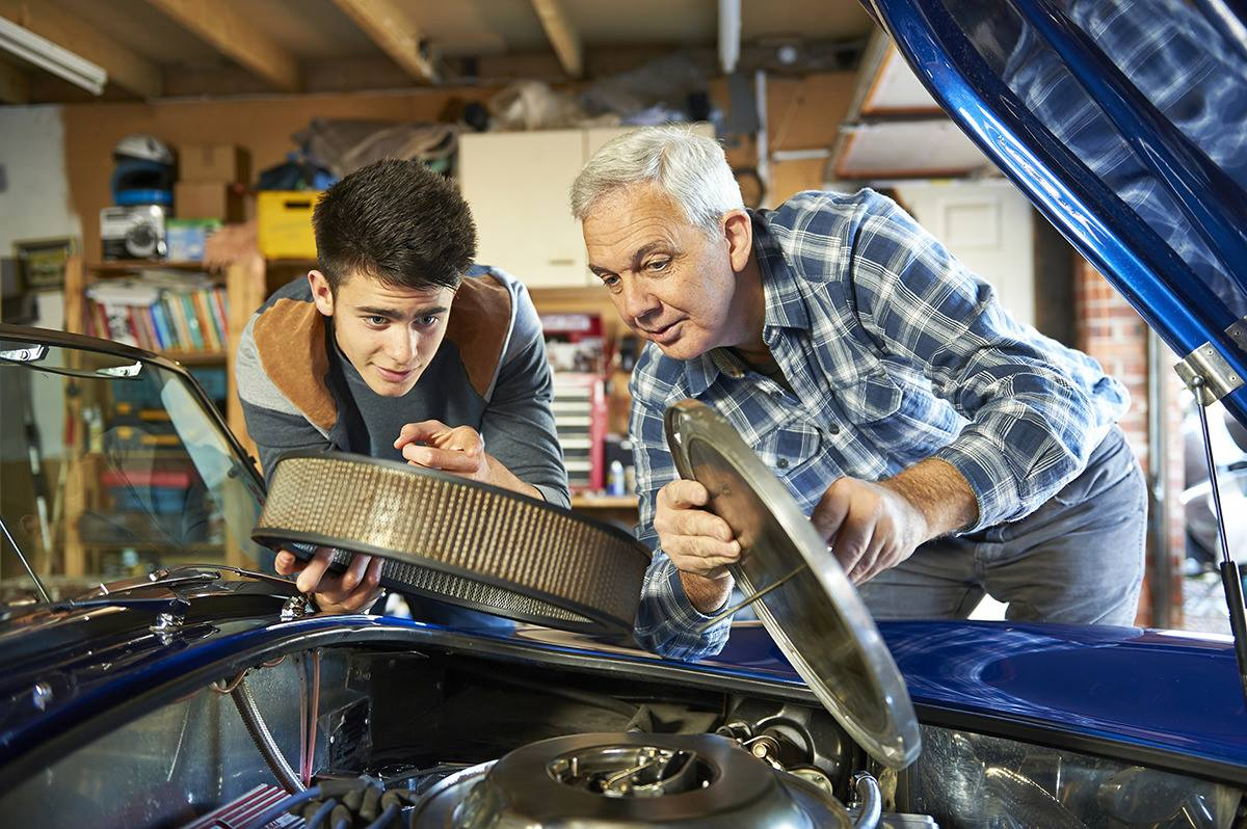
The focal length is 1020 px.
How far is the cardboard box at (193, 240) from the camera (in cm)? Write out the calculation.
Endpoints: (166, 224), (221, 224)
Real size ≈ 30.0 cm
Size in pixels = 221 - 166 = 55 px
Depth = focal length * real size / size in pixels = 1020 * 30.0 / 55 = 556.4 cm
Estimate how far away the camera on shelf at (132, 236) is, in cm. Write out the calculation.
Endpoints: (99, 232), (166, 232)
Real size ≈ 35.9 cm
Size in pixels = 166 - 99 = 67 px
Depth = focal length * real size / size in pixels = 1020 * 35.9 / 67 = 546.5 cm
